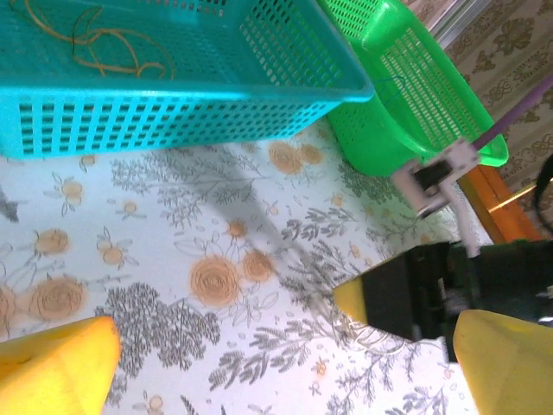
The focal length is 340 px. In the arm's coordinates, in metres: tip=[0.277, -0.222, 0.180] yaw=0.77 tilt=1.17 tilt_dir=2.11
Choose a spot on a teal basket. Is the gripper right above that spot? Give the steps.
Teal basket: at (263, 67)
Where the gripper would land: (160, 404)
Offset right in the picture ~ 0.043 m
Offset up in the picture ~ 0.371 m
Picture right, in the arm's axes = (cos(yaw), sin(yaw)) = (cos(0.77), sin(0.77)) = (0.718, 0.696)
Picture up, in the arm's axes = (-sin(yaw), cos(yaw)) = (-0.696, 0.718)
Move = offset right * picture right + offset up * picture up = 0.043 * (0.718, 0.696) + 0.371 * (-0.696, 0.718) = (-0.227, 0.296) m
Target = tip + move = (0.277, -0.222) + (-0.227, 0.296) = (0.050, 0.074) m
Length of the move = sqrt((-0.227)**2 + 0.296**2) = 0.373 m
Lined up (within 0.02 m)? 0.373 >= 0.02, so no
